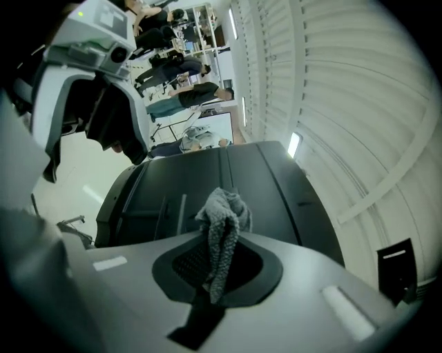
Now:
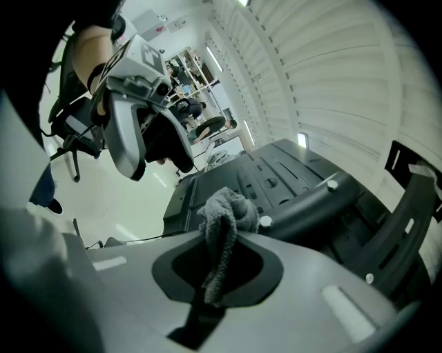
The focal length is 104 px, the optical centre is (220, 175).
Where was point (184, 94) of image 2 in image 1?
[185, 50]
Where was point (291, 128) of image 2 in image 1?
[288, 124]
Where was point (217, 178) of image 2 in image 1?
[164, 179]
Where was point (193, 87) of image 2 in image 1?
[197, 46]
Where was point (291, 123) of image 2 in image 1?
[290, 119]
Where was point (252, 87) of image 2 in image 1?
[263, 67]
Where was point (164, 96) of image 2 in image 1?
moved
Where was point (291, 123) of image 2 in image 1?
[290, 118]
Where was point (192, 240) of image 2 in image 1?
on the gripper
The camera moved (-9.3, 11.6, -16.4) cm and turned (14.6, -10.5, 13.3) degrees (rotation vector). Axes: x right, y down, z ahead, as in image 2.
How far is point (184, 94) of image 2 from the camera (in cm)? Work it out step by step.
Same point in image 1: (185, 50)
Lens distortion: too large to triangulate
Depth by eye ≈ 342.1 cm
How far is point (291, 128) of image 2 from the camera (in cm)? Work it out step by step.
Same point in image 1: (288, 124)
Lens distortion: too large to triangulate
Depth by eye ≈ 186.5 cm
